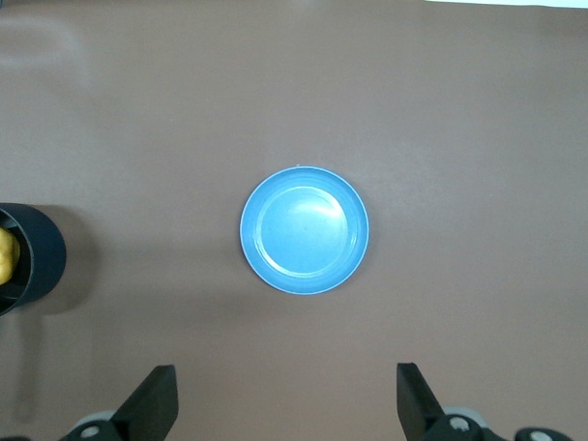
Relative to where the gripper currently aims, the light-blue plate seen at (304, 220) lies zero centimetres to the right and three centimetres up.
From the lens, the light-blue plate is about fifty-nine centimetres away.
